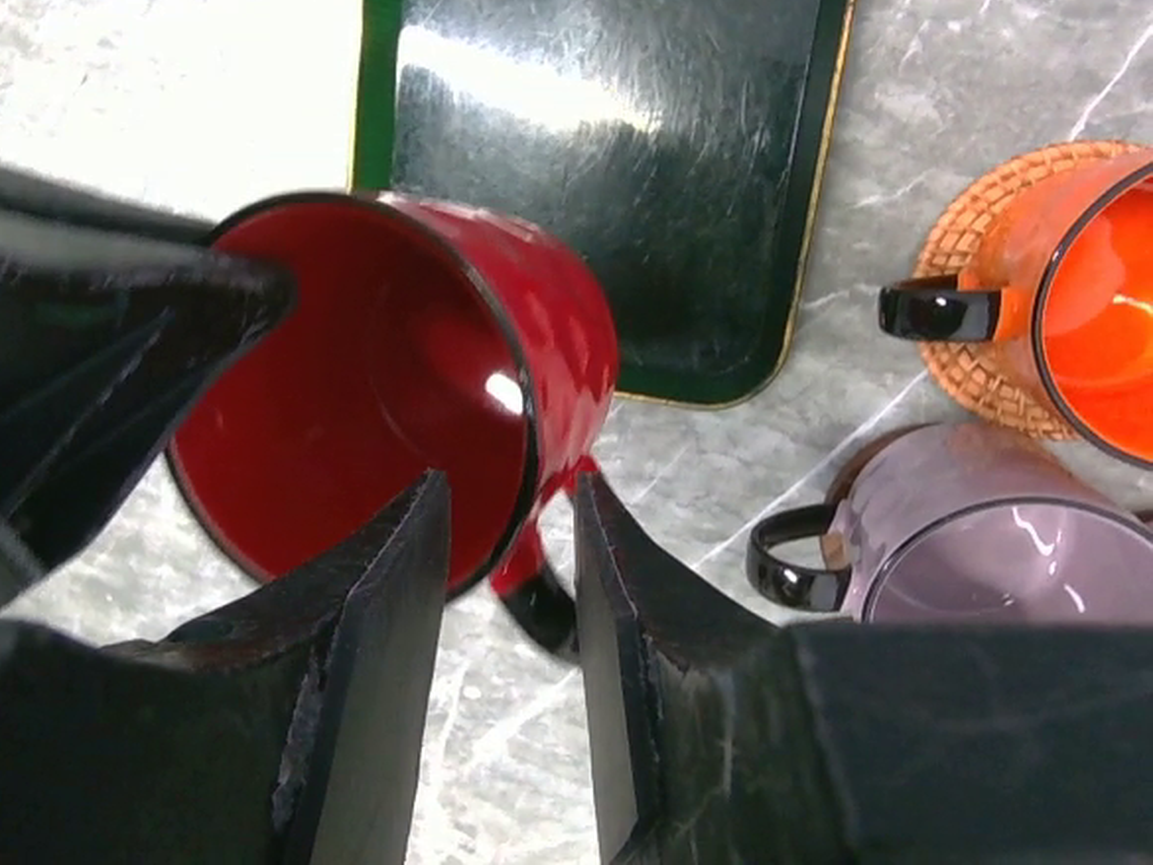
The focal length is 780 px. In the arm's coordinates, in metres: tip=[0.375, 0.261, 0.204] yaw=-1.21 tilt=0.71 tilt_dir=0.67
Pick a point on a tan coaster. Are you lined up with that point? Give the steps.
Tan coaster: pixel (962, 367)
Spot straight below the gripper: (509, 484)
Gap right in the image ~ 0.121 m
Gap up in the image ~ -0.004 m
Image right, in the arm's axes = (cos(yaw), sin(yaw)) = (cos(-1.21), sin(-1.21)) = (0.353, -0.936)
Image up, in the arm's axes = (-sin(yaw), cos(yaw)) = (0.936, 0.353)
Move = gap right * image right + gap up * image up = 0.121 * (0.353, -0.936) + (-0.004) * (0.936, 0.353) = (0.039, -0.115) m
Target = tip + move = (0.375, 0.261) + (0.039, -0.115) = (0.414, 0.146) m
Distance to move = sqrt(0.039**2 + (-0.115)**2) = 0.121 m
Lined up (within 0.02 m)? 0.121 >= 0.02, so no
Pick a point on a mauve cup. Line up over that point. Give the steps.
Mauve cup: pixel (980, 509)
Spot straight below the gripper: (509, 484)
Gap right in the image ~ 0.107 m
Gap up in the image ~ -0.030 m
Image right, in the arm's axes = (cos(yaw), sin(yaw)) = (cos(-1.21), sin(-1.21)) = (0.353, -0.936)
Image up, in the arm's axes = (-sin(yaw), cos(yaw)) = (0.936, 0.353)
Move = gap right * image right + gap up * image up = 0.107 * (0.353, -0.936) + (-0.030) * (0.936, 0.353) = (0.010, -0.111) m
Target = tip + move = (0.375, 0.261) + (0.010, -0.111) = (0.385, 0.150) m
Distance to move = sqrt(0.010**2 + (-0.111)**2) = 0.111 m
Lined up already (within 0.02 m)? 0.111 >= 0.02, so no
